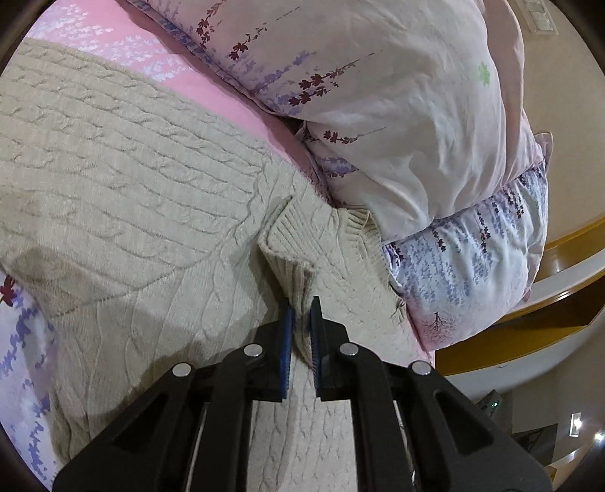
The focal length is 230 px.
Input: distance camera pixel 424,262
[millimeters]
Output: Its depth is about 304 mm.
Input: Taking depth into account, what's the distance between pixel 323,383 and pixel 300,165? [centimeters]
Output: Somewhere around 17.7 cm.
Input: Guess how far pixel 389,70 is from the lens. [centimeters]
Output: 11.9 cm from the camera.
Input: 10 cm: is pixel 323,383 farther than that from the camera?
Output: No.
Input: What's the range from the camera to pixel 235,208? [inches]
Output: That's 4.8 in.
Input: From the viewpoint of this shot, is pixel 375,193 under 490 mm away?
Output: Yes.
